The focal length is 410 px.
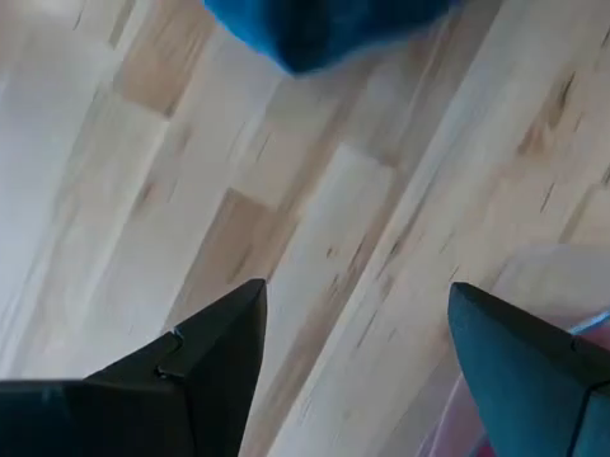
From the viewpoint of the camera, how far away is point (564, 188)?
8.49 inches

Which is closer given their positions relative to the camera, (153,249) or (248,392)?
(248,392)

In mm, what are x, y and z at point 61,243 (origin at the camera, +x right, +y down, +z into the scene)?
(-138, 8, 242)

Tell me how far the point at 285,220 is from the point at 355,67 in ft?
0.30

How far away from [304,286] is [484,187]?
0.373 ft

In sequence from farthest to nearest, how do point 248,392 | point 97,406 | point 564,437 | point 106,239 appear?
point 106,239 → point 248,392 → point 564,437 → point 97,406

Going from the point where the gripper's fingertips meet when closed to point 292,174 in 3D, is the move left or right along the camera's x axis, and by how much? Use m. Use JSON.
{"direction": "left", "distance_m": 0.023}

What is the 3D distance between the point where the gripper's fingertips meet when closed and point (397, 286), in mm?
125

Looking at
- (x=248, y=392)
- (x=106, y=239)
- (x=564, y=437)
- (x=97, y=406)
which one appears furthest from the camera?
(x=106, y=239)

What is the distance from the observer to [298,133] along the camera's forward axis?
0.737ft

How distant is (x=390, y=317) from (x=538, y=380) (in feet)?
0.54

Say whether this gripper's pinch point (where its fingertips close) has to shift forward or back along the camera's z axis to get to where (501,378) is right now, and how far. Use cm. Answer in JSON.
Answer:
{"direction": "back", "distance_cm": 2.9}

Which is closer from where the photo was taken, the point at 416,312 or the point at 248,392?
the point at 248,392

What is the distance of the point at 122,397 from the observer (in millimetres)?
45

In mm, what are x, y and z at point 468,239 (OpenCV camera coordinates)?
(90, 6, 222)

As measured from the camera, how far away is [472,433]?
0.764 feet

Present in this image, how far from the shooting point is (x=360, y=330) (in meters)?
0.23

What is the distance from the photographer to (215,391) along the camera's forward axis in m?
0.07

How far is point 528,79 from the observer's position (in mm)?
212

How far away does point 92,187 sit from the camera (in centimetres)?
23.7

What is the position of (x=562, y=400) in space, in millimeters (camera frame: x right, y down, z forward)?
(41, 27, 62)

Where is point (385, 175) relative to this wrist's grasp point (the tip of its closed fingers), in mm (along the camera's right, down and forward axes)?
(27, -49, 114)

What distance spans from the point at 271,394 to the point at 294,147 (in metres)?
0.14

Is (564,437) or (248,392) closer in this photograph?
(564,437)

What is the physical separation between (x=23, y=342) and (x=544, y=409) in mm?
278

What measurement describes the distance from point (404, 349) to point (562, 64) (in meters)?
0.18

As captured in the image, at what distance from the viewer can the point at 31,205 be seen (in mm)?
241
